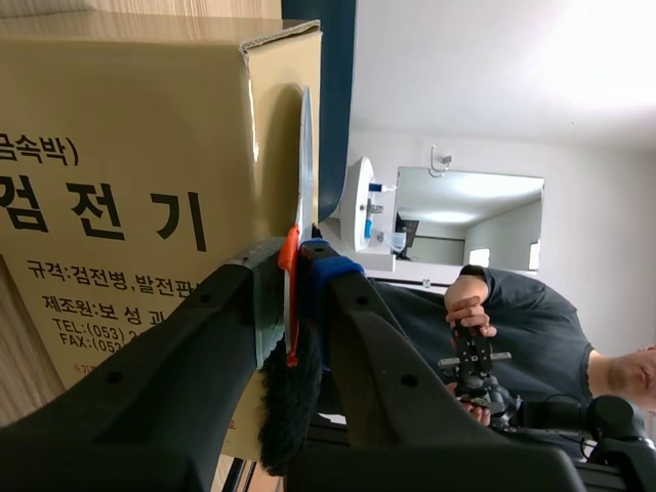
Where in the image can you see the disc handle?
(289, 313)

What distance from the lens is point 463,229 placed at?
3136 millimetres

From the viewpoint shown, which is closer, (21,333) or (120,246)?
(120,246)

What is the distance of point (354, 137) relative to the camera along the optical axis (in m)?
2.752

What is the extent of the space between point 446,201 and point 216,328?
3.144 m

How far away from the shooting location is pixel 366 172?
248.8cm

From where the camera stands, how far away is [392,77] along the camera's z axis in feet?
6.610

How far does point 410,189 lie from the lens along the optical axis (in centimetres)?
295.7

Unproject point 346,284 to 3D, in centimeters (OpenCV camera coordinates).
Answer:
(0.3, 1.0, 9.8)

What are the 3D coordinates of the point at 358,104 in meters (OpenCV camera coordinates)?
(0.143, -0.828, 2.369)

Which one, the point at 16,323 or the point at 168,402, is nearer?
the point at 168,402

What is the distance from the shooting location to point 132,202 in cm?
12.3

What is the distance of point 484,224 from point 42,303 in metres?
3.265

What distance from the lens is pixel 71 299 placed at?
5.92 inches

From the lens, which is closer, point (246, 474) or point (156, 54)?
point (156, 54)

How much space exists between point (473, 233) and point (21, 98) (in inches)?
127.23

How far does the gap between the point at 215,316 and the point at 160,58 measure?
0.067 meters

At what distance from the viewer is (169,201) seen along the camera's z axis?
0.120m
